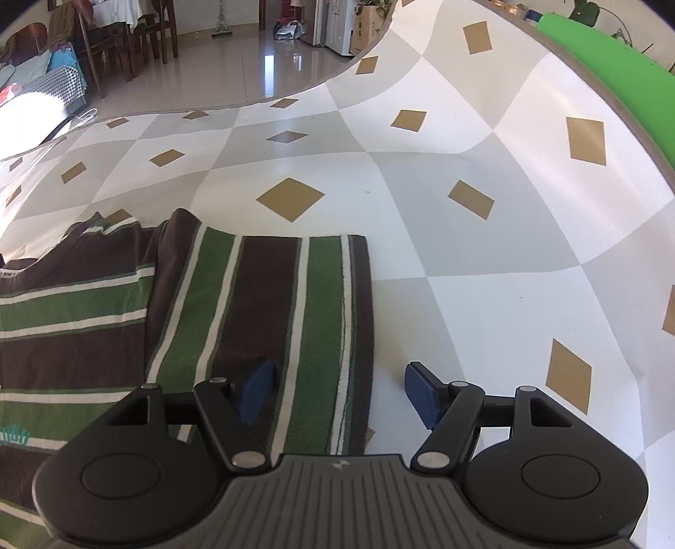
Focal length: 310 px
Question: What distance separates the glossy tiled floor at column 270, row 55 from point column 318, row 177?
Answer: 247.4 cm

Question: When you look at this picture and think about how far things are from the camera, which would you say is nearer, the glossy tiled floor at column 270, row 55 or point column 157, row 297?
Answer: point column 157, row 297

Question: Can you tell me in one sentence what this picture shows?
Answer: A black two-fingered gripper is held over a striped garment lying on a table with a patterned cover, with a room with a shiny floor and some furniture in the background.

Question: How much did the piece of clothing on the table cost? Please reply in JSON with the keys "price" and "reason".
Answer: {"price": null, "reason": "The photo doesn't show what the clothing cost, so I can't tell."}

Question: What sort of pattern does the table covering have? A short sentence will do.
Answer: It has large grey and white checks with small gold-brown diamonds.

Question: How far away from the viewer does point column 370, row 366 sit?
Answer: 16.7 cm

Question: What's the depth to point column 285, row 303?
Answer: 19.1 cm

